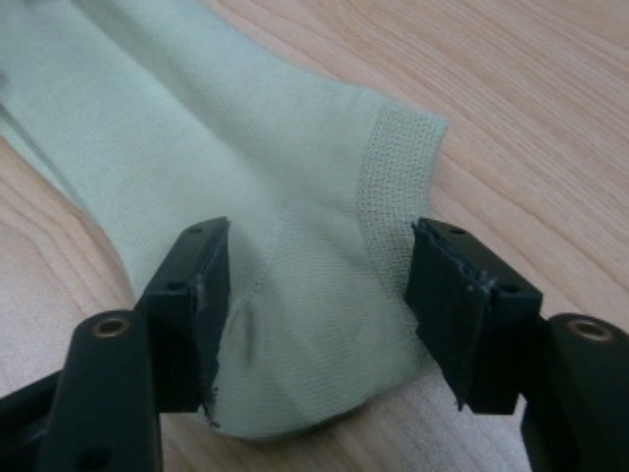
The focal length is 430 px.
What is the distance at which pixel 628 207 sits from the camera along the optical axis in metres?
0.140

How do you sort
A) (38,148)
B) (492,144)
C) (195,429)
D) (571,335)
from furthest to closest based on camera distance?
(492,144)
(38,148)
(195,429)
(571,335)

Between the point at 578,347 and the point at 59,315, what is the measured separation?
10.9cm

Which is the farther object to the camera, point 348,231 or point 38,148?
point 38,148

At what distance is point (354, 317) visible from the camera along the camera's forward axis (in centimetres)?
9.2

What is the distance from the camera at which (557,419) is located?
6.2 centimetres

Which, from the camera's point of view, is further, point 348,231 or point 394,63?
point 394,63

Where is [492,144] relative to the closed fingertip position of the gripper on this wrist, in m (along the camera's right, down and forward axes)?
(0.058, -0.036, 0.031)

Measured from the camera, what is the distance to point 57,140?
120 millimetres

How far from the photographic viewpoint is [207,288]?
74 mm

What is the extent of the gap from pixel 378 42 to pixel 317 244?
9.6 cm

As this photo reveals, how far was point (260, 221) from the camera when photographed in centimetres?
10.0

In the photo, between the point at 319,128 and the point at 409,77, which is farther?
the point at 409,77

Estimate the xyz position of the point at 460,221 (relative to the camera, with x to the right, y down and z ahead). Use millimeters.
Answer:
(43, -4, 130)

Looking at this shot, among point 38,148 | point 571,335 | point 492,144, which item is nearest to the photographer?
point 571,335

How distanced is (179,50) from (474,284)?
10.5 cm

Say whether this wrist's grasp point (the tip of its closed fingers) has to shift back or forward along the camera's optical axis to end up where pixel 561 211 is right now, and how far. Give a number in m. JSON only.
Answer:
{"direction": "forward", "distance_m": 0.024}

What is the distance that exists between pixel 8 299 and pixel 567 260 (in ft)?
0.504

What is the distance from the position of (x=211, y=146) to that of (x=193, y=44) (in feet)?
0.128

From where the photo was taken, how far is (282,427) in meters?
0.084

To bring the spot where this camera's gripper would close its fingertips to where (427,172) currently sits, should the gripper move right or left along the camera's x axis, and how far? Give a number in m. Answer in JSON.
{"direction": "right", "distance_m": 0.026}

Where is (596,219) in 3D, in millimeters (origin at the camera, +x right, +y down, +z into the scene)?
(85, -5, 137)

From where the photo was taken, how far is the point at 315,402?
0.086 meters

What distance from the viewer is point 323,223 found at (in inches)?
3.89

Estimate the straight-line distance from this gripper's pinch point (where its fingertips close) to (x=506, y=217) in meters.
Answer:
0.062

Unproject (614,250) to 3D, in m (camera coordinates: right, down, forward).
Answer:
(0.088, 0.004, 0.133)

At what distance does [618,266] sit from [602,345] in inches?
3.17
